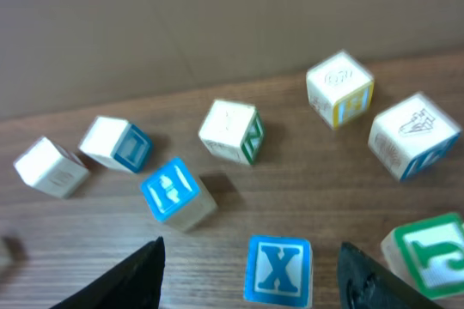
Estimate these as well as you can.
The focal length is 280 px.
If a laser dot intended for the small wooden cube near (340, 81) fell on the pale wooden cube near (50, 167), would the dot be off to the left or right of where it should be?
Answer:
left
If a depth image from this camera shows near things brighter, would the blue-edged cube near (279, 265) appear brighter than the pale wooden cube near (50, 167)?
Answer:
yes
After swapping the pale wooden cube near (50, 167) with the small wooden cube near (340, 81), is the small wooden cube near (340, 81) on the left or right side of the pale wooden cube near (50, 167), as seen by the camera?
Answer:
left
